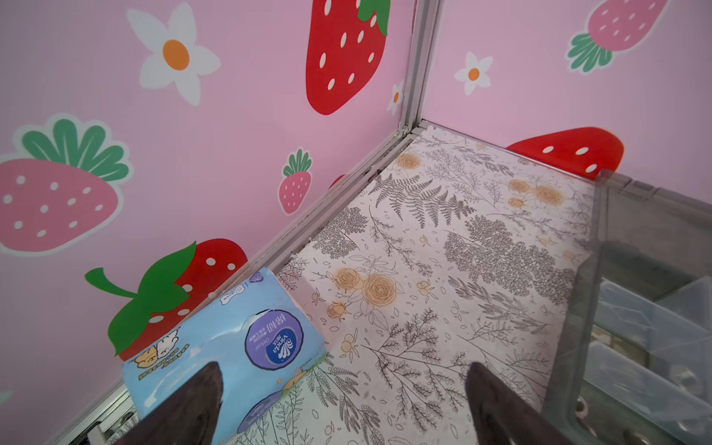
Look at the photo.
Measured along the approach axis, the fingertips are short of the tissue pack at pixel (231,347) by 3.1 in.
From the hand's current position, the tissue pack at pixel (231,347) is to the left.
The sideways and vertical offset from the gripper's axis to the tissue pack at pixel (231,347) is 3.5 in to the left and 3.0 in down.
